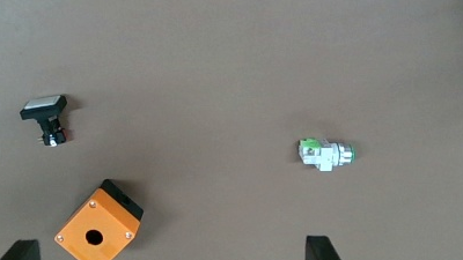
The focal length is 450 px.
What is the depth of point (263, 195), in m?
0.595
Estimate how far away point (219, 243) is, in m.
0.611
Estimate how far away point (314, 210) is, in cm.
59.5
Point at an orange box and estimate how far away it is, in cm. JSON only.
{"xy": [100, 227], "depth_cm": 54.2}
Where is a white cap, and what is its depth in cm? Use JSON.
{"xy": [45, 116], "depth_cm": 55.1}
